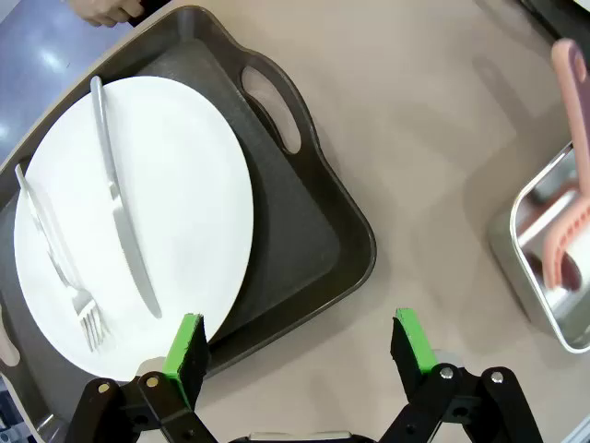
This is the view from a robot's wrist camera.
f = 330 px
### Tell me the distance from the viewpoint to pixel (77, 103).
Maybe 255 millimeters.

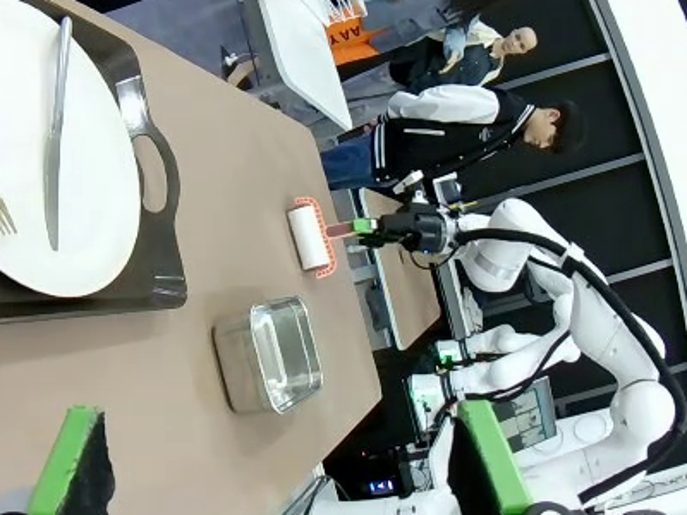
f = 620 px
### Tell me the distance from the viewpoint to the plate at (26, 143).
Maybe 435 millimeters.

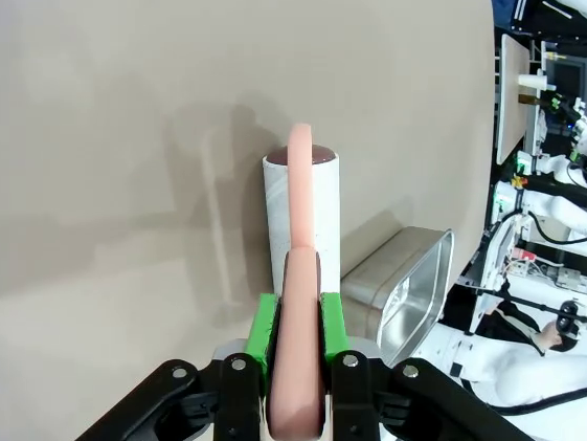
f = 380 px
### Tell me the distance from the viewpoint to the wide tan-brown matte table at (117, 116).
Maybe 152 millimeters.

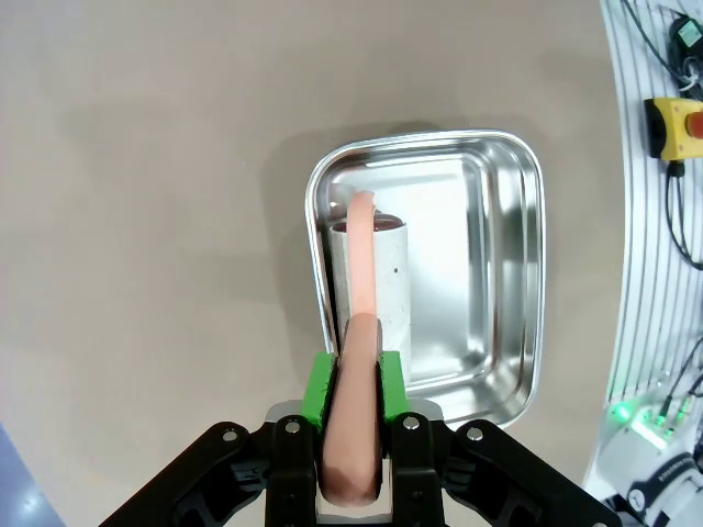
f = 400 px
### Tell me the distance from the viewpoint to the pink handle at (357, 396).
Maybe 122 millimeters.

